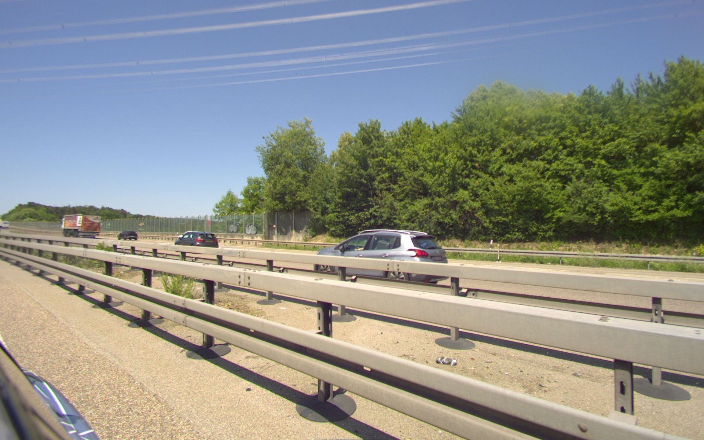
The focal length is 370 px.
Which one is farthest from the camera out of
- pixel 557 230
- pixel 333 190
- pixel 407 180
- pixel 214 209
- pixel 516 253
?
pixel 214 209

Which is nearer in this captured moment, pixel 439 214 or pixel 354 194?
pixel 439 214

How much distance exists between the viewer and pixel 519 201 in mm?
26611

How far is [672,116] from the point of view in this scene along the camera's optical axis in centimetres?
2364

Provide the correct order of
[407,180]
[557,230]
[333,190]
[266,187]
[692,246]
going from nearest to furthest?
[692,246], [557,230], [407,180], [333,190], [266,187]

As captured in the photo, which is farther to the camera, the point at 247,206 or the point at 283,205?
the point at 247,206

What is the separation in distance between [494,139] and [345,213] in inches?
572

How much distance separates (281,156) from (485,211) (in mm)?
23749

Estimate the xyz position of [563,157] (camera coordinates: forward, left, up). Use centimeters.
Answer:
(2603, -1540, 424)

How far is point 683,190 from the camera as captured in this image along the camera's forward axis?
21.6m

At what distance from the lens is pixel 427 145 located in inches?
1219

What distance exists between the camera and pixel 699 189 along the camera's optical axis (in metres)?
23.4

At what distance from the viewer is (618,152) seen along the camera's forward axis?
24.4m

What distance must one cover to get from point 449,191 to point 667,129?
46.2 ft

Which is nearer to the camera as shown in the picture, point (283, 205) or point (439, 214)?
point (439, 214)

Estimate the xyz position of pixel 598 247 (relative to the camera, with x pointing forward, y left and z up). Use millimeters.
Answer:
(23756, -16335, -1830)

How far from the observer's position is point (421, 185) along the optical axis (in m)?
31.4

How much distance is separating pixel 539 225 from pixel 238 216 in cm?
3945

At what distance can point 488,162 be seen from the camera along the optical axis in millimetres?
29448

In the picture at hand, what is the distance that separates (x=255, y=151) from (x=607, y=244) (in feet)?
112

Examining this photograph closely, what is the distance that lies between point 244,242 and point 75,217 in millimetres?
41741

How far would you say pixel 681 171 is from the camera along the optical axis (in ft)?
78.0

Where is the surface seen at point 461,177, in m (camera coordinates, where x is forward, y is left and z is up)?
(29.89, -9.39, 3.29)
